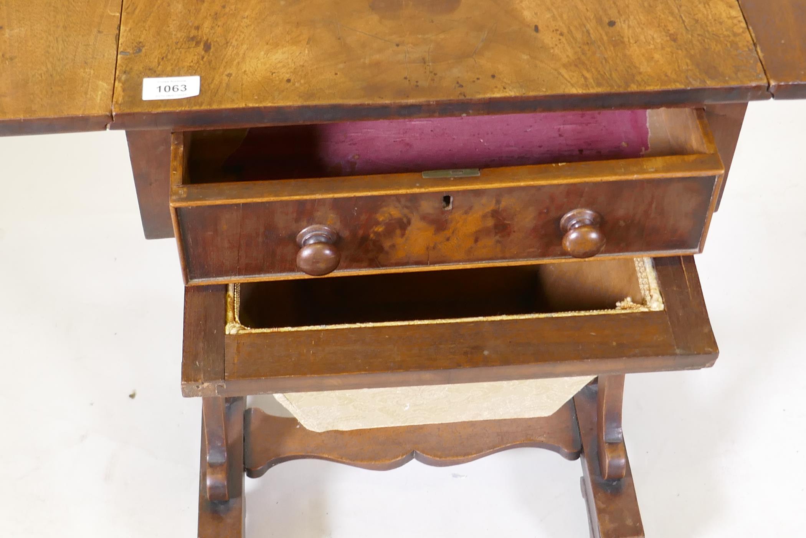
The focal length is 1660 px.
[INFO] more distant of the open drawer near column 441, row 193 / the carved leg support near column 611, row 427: carved leg support
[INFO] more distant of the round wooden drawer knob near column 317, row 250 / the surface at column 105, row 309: surface at column 105, row 309
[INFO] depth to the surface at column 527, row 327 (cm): 125
